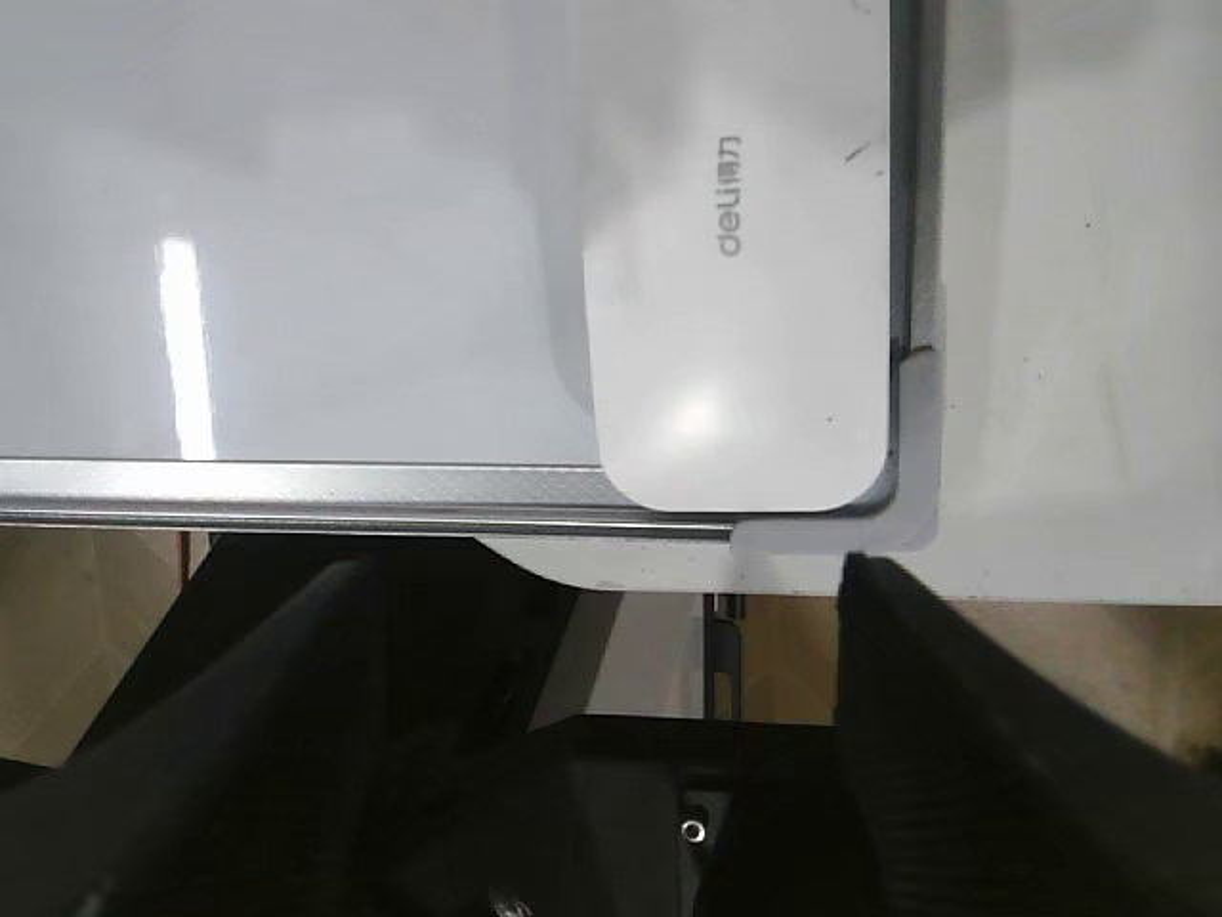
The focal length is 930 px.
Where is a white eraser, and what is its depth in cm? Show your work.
Position in the image: (745, 268)
Edges: (583, 256), (888, 256)
Size in pixels = 888 - 583 = 305 px
Actual size: about 6.0 cm
Distance from the camera = focal length * actual size / size in pixels = 930 * 6.0 / 305 = 18.3 cm
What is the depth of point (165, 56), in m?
0.228
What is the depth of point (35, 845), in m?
0.063
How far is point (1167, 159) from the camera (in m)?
0.209
